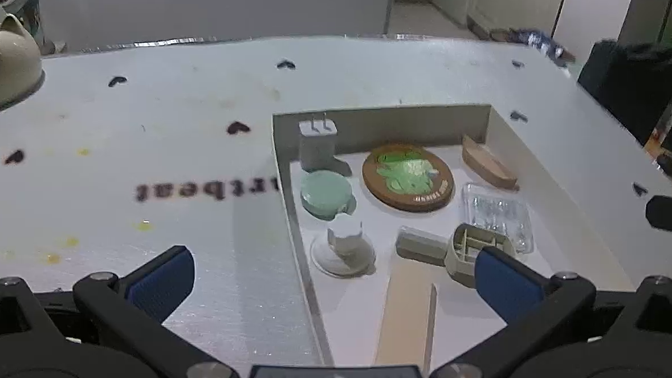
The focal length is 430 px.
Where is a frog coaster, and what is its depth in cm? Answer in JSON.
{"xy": [407, 175], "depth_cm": 43.9}
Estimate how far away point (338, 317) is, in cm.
31.6
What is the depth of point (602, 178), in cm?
48.2
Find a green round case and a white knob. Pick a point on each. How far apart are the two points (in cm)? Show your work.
Green round case: at (325, 194), depth ≈ 40.1 cm
White knob: at (344, 243), depth ≈ 33.8 cm
Offset across the image ≈ 3.7 cm
Depth offset = 40.1 - 33.8 = 6.3 cm
Distance = sqrt(offset across the image^2 + depth offset^2) = sqrt(3.7^2 + 6.3^2) = 7.3 cm
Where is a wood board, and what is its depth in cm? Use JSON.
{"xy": [407, 311], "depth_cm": 30.6}
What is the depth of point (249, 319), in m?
0.31
